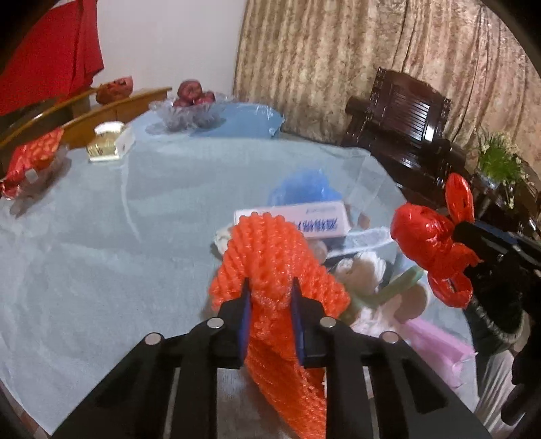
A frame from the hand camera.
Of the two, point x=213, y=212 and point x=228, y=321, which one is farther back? point x=213, y=212
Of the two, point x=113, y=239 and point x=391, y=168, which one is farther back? point x=391, y=168
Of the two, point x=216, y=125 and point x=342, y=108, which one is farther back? point x=342, y=108
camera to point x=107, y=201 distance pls 0.263 metres
